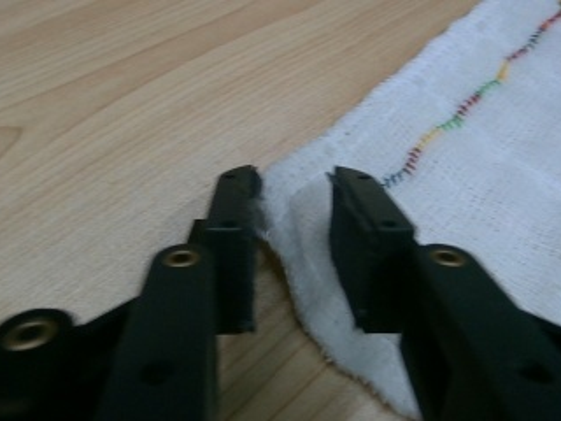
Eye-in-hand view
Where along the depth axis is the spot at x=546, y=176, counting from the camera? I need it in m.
0.123 m

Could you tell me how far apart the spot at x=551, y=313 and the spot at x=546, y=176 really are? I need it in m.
0.046 m

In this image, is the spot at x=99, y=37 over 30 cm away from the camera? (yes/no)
no

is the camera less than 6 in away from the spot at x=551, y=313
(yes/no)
yes

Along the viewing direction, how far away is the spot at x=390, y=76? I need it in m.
0.145 m

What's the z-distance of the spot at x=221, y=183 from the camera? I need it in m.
0.093 m

